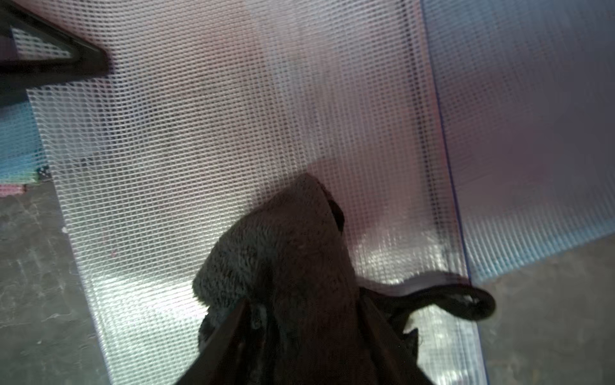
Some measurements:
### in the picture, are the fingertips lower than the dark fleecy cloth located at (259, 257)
yes

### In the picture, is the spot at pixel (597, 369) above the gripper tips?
no

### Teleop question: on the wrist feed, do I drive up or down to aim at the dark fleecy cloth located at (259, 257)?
up

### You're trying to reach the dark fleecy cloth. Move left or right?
left

